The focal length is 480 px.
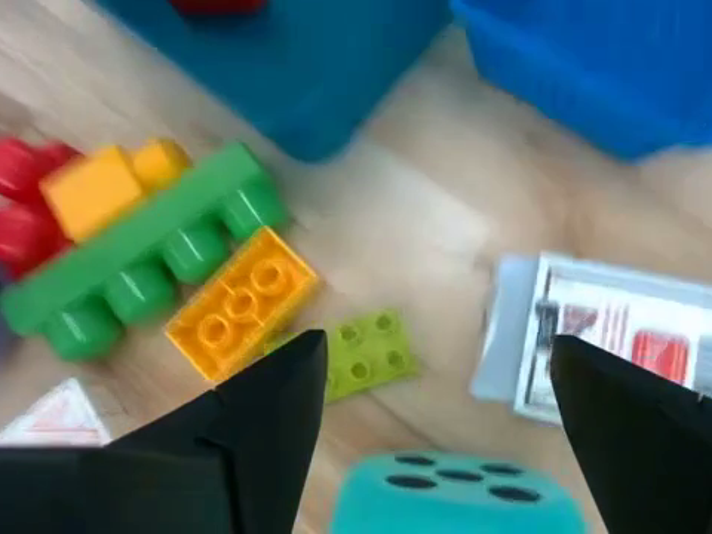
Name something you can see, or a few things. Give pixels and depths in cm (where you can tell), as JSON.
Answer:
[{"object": "card box", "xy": [632, 349]}, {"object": "small green brick", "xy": [364, 353], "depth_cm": 21.1}]

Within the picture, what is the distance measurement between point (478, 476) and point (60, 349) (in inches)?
7.30

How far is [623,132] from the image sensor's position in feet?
0.610

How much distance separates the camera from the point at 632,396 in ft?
0.236

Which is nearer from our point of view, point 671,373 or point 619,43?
point 671,373

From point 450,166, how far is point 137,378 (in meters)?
0.180

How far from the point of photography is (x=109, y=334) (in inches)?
8.94

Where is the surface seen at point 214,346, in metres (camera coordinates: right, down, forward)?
(-0.059, 0.034, 0.209)

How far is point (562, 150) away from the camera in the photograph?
22.1 cm

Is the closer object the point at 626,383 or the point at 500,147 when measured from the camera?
the point at 626,383

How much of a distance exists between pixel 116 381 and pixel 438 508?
6.78 inches

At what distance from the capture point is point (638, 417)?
7.0 cm

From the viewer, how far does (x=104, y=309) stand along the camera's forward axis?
0.228 metres

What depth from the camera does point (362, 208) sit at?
233 mm

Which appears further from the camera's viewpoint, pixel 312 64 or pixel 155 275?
pixel 312 64

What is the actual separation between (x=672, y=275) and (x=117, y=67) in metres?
0.299

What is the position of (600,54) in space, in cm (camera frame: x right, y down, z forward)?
(11.8, -10.3, 22.3)

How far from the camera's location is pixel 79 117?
268 millimetres
